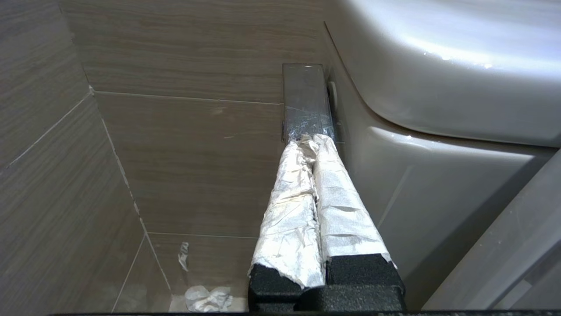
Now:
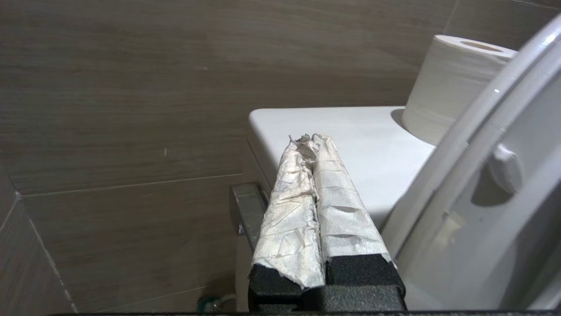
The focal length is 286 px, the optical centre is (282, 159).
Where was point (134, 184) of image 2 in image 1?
[198, 98]
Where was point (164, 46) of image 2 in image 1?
out of view
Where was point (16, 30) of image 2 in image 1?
out of view
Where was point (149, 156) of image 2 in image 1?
[215, 64]
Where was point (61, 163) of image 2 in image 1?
[127, 58]
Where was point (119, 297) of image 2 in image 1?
[181, 223]
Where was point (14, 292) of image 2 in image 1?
[81, 184]
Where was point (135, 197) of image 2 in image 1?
[198, 114]
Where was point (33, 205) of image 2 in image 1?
[103, 104]
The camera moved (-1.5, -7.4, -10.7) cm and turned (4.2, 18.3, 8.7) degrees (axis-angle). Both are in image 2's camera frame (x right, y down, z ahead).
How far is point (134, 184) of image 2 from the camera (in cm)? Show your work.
In image 1: (198, 98)
Lens distortion: small
With the camera's turn undone = (198, 98) rotated by (-4.2, -18.3, -8.7) degrees = (78, 134)
Shift in x = 78 − 134 = -56 px
Pixels from centre = 78 − 282 = -204 px
Depth = (focal length × move right − pixels from centre × move ahead) ÷ shift = (286 × (-1.5) − (-204) × (-10.7)) ÷ (-56) = (-429 − 2182.8) ÷ (-56) = -2611.8 ÷ (-56) = 46.6 cm
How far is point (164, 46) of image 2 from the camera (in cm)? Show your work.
In image 1: out of view, so can't triangulate
Depth ≈ 38.3 cm
